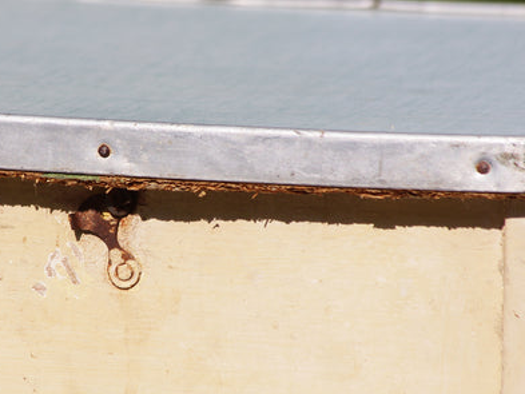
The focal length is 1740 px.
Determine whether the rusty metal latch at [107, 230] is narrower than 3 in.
Yes.
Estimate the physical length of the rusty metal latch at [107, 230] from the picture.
Approximately 2.0 in.
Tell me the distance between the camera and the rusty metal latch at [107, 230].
Approximately 35.7 in.
